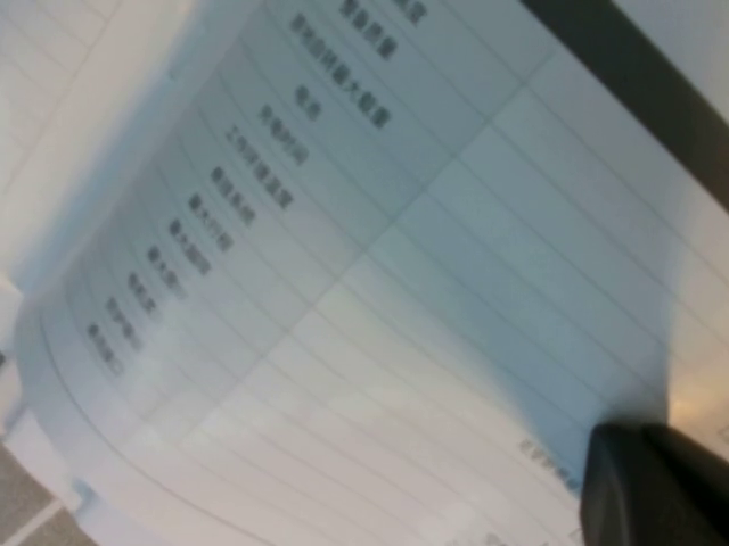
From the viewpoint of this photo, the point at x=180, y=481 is 0.14 m away.
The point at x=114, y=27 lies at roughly 0.12 m from the camera.
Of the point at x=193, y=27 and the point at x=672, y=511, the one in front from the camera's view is the point at x=672, y=511.
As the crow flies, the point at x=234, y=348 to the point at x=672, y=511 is 0.08 m.
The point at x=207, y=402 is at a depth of 0.13 m.
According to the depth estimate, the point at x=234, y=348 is 0.13 m from the camera.
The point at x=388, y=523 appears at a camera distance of 0.13 m.
